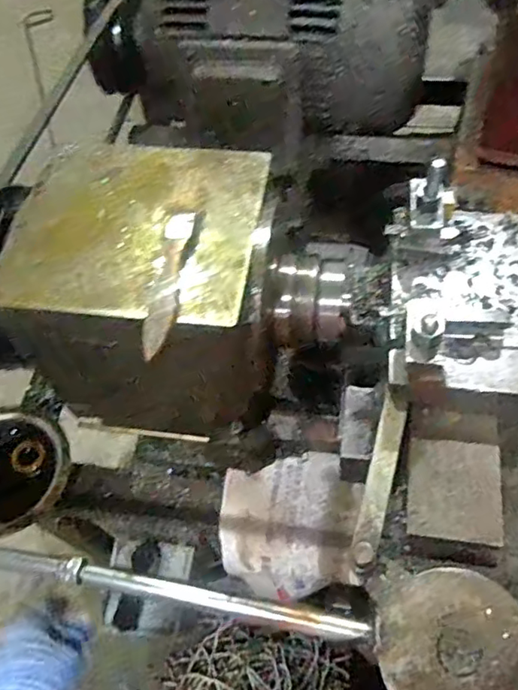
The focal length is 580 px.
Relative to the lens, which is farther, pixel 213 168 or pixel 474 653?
pixel 213 168

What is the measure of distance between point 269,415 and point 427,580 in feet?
0.619

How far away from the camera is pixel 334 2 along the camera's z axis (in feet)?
1.889

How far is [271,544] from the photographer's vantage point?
0.586 meters

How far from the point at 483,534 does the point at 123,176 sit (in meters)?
0.368

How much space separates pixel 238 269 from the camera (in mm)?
378

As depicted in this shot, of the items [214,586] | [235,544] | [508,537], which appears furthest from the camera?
[214,586]

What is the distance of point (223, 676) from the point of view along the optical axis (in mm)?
1122

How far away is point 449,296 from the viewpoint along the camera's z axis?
1.553 ft

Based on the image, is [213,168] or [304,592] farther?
[304,592]

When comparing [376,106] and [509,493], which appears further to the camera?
[376,106]

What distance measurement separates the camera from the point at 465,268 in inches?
19.10

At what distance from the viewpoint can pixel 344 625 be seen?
0.387 metres

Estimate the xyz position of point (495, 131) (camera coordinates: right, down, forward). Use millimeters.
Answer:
(271, -245, 656)

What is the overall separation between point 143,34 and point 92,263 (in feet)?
1.406

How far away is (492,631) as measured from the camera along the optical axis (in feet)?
1.223

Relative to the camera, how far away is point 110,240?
0.399 meters

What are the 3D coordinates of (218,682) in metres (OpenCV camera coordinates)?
(-0.079, 0.653, 1.123)

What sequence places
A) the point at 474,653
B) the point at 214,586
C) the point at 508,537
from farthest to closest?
1. the point at 214,586
2. the point at 508,537
3. the point at 474,653

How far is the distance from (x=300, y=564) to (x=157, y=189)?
40.0 cm

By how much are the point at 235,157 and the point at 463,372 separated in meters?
0.236

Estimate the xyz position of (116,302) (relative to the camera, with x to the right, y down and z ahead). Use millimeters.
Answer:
(-92, -28, 373)

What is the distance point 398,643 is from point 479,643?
0.167 ft
